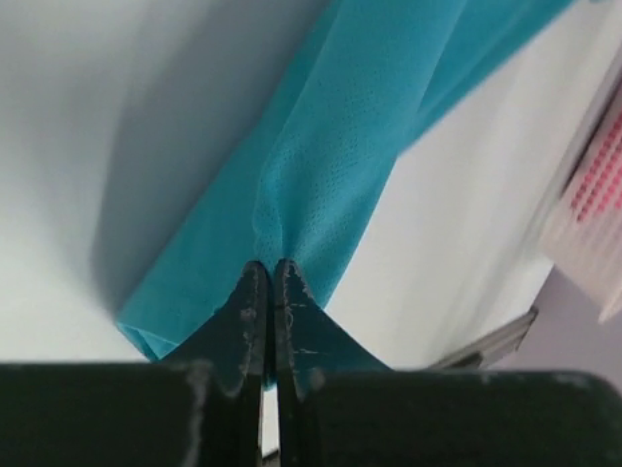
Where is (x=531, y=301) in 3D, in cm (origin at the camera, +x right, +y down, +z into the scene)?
(33.6, 10.3, 82.3)

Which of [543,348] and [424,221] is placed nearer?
[424,221]

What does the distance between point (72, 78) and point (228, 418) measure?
143mm

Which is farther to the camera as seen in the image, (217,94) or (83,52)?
(217,94)

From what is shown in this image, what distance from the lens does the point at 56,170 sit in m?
0.167

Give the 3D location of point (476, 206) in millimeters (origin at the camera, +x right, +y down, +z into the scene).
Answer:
(142, -23, 457)

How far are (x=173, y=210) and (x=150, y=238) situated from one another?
0.015 metres

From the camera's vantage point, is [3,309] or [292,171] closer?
[292,171]

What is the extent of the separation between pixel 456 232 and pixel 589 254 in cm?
24.2

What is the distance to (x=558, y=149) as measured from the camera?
1.783 feet

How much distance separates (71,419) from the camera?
32 millimetres

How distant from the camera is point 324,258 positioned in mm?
159

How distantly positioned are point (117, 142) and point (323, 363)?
0.427 feet

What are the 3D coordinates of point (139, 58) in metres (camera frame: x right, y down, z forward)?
(-0.057, -0.058, 0.168)

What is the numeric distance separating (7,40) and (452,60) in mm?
235

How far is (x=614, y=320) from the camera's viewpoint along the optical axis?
2.657ft

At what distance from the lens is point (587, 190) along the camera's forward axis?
0.604m

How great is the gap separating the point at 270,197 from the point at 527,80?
0.330 metres

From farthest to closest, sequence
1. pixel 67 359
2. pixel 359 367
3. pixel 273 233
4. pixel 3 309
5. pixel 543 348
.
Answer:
pixel 543 348
pixel 67 359
pixel 3 309
pixel 273 233
pixel 359 367

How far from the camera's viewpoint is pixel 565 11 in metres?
0.391

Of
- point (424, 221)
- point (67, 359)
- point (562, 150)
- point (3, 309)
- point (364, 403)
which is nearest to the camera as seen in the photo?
point (364, 403)

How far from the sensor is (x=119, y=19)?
15.6cm

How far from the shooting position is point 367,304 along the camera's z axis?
0.393 meters
